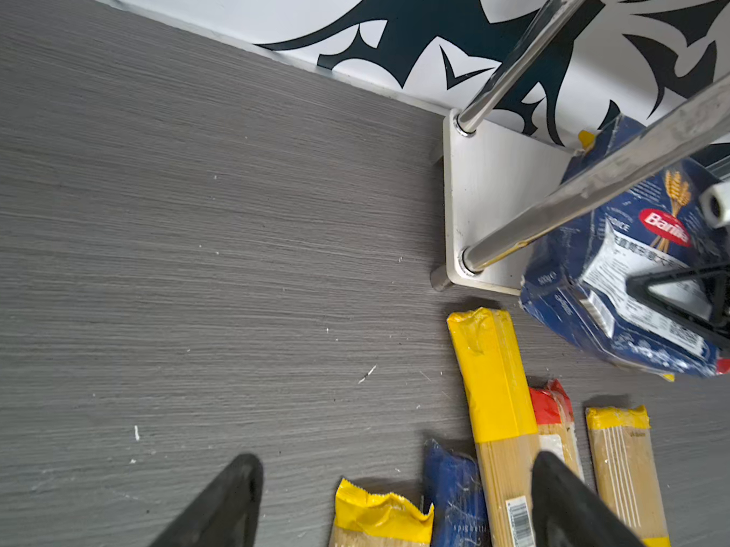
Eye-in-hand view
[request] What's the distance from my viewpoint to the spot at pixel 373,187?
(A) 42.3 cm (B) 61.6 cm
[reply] (A)
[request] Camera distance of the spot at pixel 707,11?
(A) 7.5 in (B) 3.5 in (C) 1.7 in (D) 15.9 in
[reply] (D)
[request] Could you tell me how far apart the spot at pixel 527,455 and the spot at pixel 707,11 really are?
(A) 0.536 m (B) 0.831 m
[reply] (A)
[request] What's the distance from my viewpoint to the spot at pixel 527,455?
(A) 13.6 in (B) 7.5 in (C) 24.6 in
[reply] (A)
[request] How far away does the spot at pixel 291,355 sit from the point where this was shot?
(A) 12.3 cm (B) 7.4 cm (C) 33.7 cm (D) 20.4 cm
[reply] (C)
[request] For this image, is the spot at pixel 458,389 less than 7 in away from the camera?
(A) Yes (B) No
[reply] (B)
